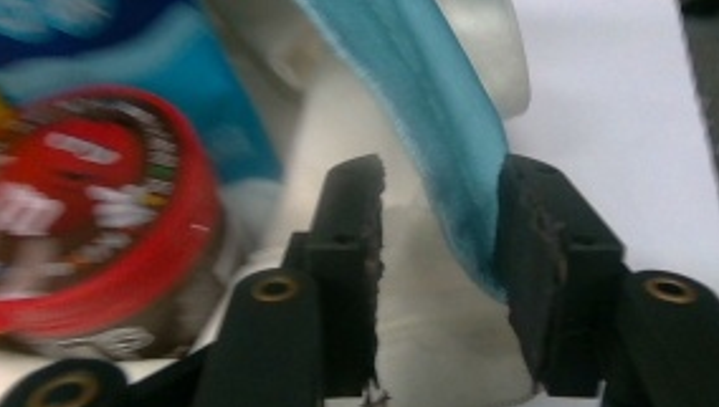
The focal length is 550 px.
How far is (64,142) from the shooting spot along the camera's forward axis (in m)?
0.137

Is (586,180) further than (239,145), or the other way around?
(586,180)

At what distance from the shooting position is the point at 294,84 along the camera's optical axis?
196 mm

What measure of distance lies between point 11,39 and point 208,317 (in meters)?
0.086

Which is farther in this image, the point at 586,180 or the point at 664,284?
the point at 586,180

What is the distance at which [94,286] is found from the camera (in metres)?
0.119

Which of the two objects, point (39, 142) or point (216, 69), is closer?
point (39, 142)

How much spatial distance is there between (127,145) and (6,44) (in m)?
0.040

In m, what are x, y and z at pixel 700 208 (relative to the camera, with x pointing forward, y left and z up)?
(0.199, -0.127, -0.002)

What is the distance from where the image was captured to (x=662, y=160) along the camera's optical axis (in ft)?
0.696

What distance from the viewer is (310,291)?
0.068 m

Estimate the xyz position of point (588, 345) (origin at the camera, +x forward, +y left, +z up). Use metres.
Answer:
(0.074, -0.031, -0.019)

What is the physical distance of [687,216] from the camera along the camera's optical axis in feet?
0.650

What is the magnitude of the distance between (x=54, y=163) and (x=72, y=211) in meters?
0.016

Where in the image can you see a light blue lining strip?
(406, 66)

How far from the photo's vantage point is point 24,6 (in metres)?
0.128

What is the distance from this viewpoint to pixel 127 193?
0.420ft

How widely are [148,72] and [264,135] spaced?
0.148 feet
